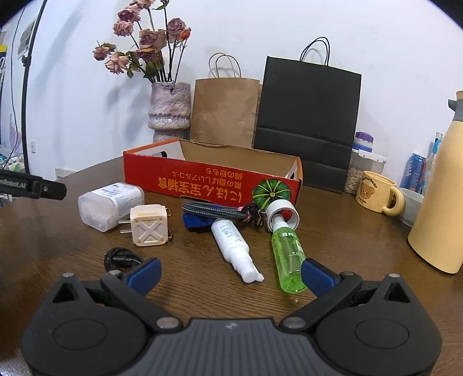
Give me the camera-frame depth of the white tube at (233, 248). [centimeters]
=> 21.7cm
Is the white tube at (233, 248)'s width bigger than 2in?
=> no
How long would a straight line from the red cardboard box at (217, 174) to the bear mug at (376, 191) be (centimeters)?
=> 36.3cm
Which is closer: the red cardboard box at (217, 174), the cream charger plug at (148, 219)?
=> the cream charger plug
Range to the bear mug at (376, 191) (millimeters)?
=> 412mm
